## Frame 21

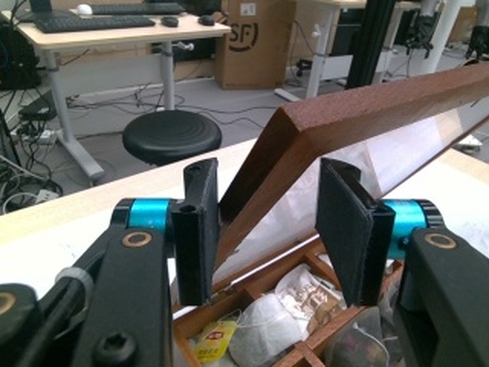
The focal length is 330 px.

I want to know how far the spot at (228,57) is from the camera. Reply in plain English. Roughly 2.50 m from the viewpoint.
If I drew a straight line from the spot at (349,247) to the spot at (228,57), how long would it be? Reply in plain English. Best guess: 2.60 m.
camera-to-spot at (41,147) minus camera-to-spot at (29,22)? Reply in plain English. Around 0.48 m deeper.
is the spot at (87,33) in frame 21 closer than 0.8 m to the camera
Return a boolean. False
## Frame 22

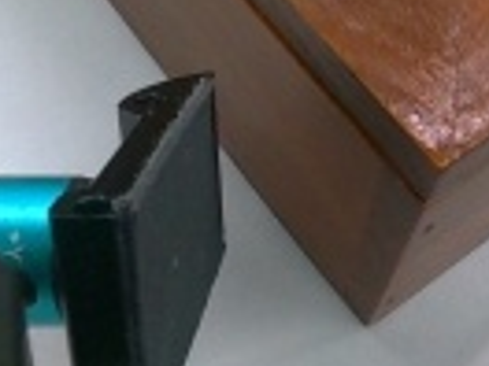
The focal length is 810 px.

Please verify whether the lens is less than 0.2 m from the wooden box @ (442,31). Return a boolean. True
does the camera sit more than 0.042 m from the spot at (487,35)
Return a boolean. True
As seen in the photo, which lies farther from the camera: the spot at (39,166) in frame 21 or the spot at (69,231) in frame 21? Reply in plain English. The spot at (39,166) in frame 21 is further away.
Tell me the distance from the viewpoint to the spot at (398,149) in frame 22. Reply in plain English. The depth is 0.10 m.
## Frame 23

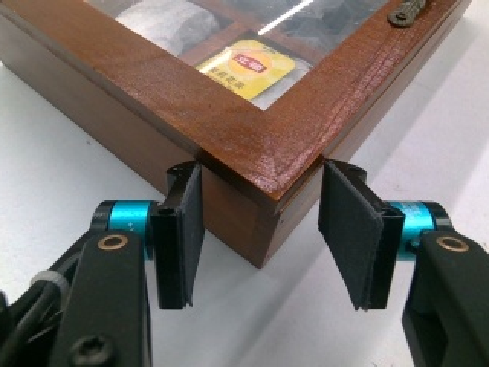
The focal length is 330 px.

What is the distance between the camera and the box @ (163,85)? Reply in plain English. Approximately 0.11 m.
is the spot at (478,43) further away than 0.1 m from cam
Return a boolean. True
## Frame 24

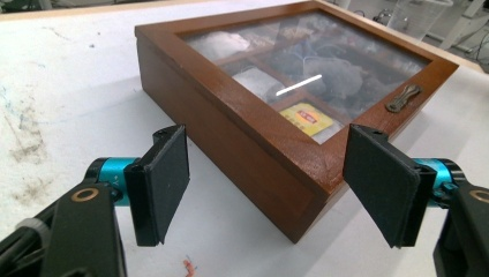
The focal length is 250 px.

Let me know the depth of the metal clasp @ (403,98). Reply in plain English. I'd estimate 0.19 m.
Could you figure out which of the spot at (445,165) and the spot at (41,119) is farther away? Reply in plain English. It's the spot at (41,119).
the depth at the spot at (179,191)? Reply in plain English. The spot at (179,191) sits about 0.09 m away.
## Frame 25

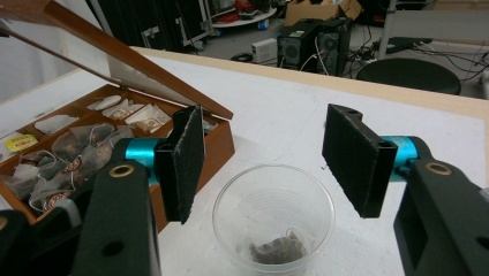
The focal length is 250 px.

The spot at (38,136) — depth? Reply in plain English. Depth: 0.33 m.
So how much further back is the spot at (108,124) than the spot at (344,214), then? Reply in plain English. 0.08 m farther.
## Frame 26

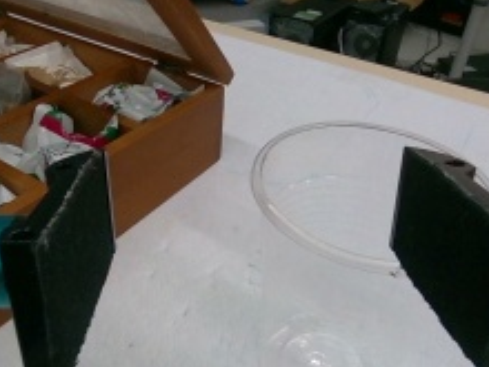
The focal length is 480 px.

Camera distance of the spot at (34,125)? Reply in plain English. The camera is 0.24 m from the spot at (34,125).
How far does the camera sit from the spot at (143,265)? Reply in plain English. Roughly 0.23 m.
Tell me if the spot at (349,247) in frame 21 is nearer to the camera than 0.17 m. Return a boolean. True
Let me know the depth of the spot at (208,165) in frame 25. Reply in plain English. I'd estimate 0.28 m.
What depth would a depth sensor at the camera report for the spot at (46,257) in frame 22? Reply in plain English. The depth is 0.08 m.
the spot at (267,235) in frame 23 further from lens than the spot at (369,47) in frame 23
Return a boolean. False
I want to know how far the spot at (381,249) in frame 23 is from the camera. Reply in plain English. The depth is 0.07 m.
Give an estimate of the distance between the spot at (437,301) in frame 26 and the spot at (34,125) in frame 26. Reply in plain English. 0.21 m
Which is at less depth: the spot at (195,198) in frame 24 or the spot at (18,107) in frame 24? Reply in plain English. The nearer one is the spot at (195,198) in frame 24.
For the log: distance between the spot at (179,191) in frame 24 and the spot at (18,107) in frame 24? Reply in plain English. Straight line: 0.20 m.
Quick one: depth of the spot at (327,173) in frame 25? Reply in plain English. I'd say 0.28 m.
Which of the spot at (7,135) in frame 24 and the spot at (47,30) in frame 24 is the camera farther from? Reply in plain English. Probably the spot at (47,30) in frame 24.
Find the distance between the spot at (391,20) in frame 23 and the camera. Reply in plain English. The spot at (391,20) in frame 23 sits about 0.14 m away.
